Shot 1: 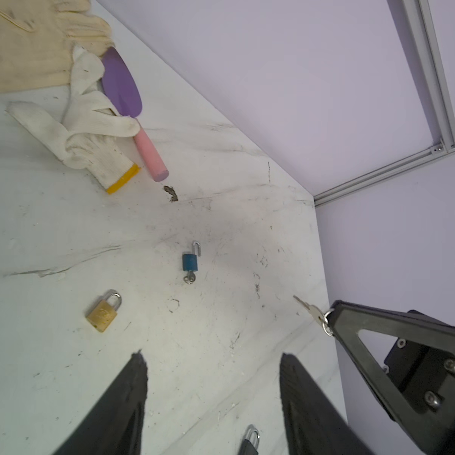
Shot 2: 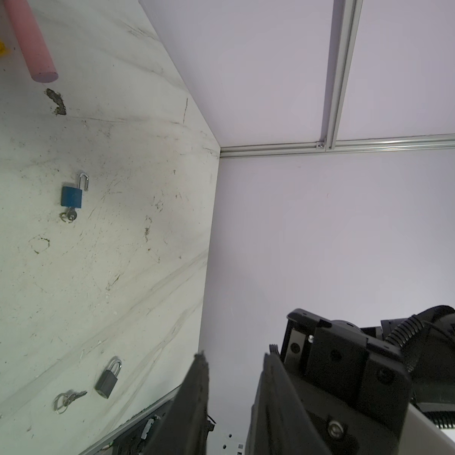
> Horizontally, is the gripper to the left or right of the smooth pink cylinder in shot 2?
right
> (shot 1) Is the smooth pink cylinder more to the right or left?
left
